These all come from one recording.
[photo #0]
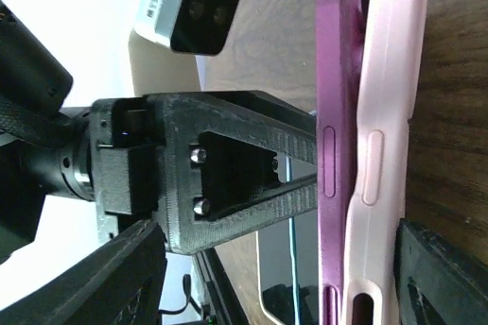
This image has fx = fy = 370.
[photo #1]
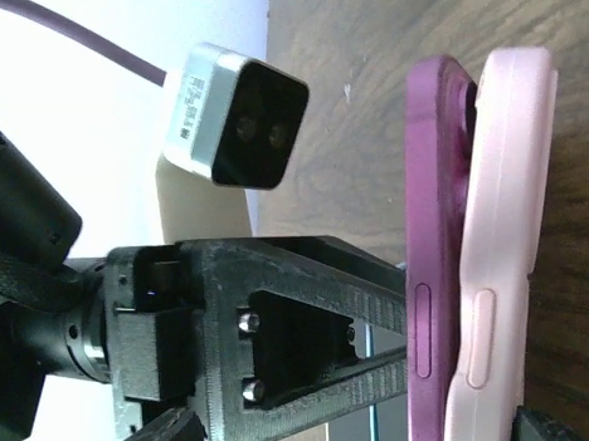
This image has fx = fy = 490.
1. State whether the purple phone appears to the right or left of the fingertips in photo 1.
right
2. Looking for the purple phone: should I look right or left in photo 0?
right
